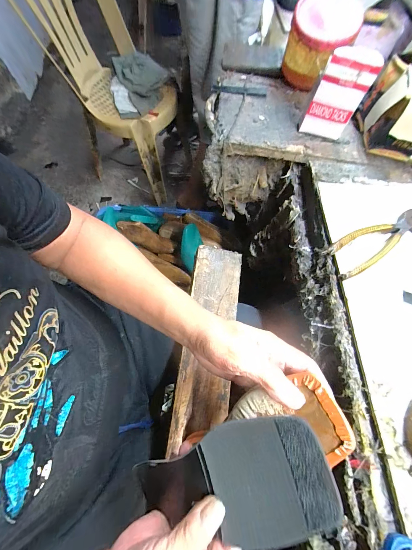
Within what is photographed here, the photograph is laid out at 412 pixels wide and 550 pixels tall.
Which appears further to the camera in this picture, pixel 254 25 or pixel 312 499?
pixel 254 25

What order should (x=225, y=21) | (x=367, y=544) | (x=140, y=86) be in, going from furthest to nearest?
(x=140, y=86), (x=225, y=21), (x=367, y=544)

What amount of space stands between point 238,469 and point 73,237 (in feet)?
1.01

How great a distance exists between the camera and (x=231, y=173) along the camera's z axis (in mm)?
466

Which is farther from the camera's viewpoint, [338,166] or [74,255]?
[338,166]

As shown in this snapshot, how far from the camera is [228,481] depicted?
20.3cm

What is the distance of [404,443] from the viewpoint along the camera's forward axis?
243 mm

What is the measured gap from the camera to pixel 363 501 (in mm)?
237

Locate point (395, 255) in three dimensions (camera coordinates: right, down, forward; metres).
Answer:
(0.255, -0.026, 0.321)

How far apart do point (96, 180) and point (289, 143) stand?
114.4cm

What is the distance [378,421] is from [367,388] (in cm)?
3.2

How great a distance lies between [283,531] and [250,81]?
0.69 meters

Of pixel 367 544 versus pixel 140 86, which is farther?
pixel 140 86

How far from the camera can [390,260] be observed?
1.045 feet

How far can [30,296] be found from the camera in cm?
21.2

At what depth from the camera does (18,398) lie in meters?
0.21

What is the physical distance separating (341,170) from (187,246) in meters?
0.41

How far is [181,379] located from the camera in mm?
377

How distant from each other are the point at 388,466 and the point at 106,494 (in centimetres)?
36.1

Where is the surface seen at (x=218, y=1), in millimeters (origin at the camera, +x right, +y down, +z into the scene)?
(30, -654, 572)

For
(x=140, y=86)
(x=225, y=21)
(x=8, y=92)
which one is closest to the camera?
(x=225, y=21)

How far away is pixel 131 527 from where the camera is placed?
0.23 m

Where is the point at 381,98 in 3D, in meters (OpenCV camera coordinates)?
(0.294, -0.295, 0.399)
